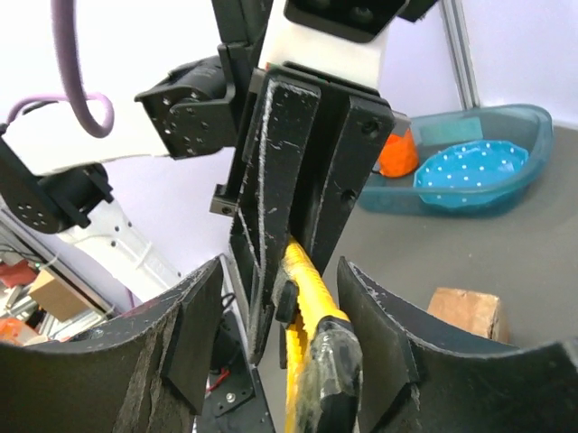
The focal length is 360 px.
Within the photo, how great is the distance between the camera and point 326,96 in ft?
0.51

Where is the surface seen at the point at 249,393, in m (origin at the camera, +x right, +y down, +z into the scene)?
(-0.059, 0.262, 0.529)

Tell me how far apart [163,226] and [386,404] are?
78.8 cm

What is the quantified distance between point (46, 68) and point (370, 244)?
2.155ft

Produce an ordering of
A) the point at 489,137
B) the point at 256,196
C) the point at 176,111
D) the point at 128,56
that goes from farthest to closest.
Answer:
the point at 489,137 > the point at 128,56 > the point at 176,111 > the point at 256,196

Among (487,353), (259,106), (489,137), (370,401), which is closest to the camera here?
(487,353)

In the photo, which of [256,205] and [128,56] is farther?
[128,56]

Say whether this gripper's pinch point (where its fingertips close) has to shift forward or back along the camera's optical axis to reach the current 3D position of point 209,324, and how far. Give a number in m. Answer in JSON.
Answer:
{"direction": "back", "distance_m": 0.022}

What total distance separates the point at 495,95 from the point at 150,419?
95.6 cm

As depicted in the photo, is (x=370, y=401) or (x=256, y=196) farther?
(x=256, y=196)

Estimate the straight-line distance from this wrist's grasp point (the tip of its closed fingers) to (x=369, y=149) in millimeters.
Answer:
65

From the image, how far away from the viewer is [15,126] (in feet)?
1.08

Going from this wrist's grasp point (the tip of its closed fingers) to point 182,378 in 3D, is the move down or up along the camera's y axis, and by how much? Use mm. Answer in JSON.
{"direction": "down", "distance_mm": 22}

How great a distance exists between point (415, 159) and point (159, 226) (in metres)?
0.59

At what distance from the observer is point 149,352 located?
0.230ft

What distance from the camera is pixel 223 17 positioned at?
217 mm

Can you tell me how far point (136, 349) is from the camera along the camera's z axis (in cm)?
6.5

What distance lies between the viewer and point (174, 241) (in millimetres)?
830

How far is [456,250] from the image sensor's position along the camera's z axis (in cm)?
56.1

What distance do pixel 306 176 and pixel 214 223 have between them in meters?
0.69

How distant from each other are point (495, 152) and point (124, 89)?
650 millimetres

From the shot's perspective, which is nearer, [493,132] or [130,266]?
[130,266]

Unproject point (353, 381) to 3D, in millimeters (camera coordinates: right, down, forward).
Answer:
(13, 32, 69)

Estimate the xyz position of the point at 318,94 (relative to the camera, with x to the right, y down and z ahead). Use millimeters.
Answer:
(12, -52, 146)

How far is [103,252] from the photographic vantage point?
1.426 feet

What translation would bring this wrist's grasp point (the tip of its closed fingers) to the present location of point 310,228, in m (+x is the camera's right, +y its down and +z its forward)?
(0.014, -0.016, 0.015)

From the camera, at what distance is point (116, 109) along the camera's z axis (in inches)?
11.08
